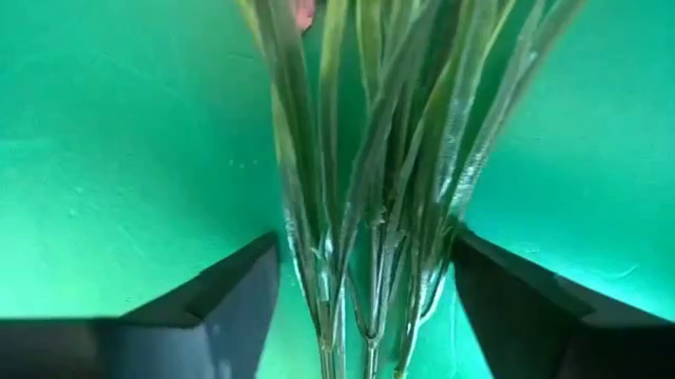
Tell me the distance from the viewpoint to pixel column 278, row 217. 100 mm, roughly.
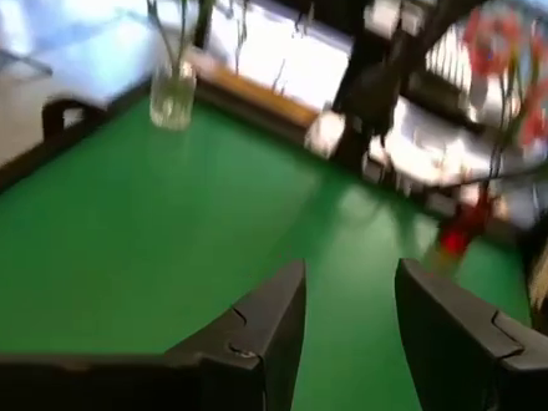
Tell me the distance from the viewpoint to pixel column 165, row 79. 628 mm, roughly.
